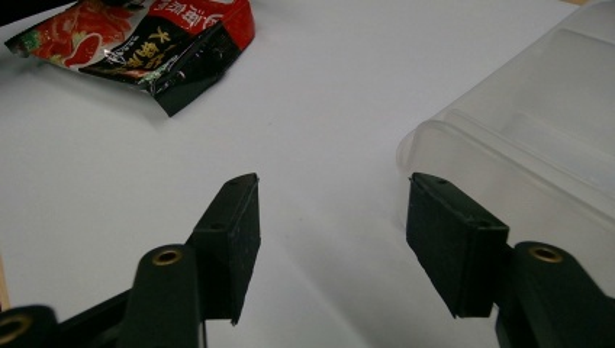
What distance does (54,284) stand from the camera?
0.178m

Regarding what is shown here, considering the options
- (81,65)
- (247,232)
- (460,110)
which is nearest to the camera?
(247,232)

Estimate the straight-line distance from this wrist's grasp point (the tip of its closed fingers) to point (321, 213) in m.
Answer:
0.080

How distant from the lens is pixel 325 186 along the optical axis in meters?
0.203

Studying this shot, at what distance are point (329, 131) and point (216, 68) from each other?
12.7 centimetres

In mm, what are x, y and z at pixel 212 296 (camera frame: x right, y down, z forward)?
(-21, 28, 71)

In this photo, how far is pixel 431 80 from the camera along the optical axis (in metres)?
0.259

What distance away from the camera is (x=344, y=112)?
9.63 inches

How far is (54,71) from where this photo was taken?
32.2cm

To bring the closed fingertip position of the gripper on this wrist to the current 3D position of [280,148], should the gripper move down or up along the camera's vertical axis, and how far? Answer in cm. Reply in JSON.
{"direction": "up", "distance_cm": 2.5}

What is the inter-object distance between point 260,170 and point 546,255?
0.172m

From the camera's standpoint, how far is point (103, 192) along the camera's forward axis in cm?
21.7

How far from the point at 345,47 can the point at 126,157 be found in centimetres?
21.5

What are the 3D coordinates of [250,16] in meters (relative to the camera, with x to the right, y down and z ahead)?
(-0.057, -0.159, 0.317)

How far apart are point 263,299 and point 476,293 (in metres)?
0.115

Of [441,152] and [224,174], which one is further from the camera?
[224,174]

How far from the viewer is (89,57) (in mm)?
294

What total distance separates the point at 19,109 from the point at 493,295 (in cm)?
38.3

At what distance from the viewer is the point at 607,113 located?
0.193 metres

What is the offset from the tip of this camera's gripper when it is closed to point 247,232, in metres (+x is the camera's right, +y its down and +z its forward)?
(-0.025, 0.009, -0.027)

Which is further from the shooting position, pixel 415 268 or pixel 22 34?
pixel 22 34

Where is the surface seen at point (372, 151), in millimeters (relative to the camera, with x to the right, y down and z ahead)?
(45, -15, 218)

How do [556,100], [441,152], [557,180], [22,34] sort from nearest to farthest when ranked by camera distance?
[441,152]
[557,180]
[556,100]
[22,34]

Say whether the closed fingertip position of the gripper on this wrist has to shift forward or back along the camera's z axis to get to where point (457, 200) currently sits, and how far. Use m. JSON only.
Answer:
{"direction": "back", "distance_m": 0.031}

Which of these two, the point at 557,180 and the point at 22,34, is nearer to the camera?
the point at 557,180

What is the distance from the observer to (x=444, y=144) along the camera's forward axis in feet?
0.344
